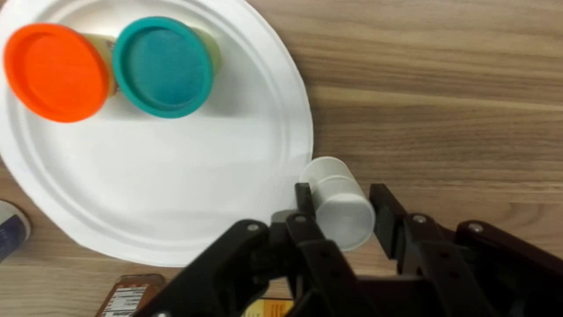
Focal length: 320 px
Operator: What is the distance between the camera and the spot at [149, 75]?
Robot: about 17.0 centimetres
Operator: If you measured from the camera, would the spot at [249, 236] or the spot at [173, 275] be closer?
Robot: the spot at [249, 236]
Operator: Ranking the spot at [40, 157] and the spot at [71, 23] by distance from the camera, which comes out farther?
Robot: the spot at [40, 157]
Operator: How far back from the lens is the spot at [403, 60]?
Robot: about 21.3 centimetres
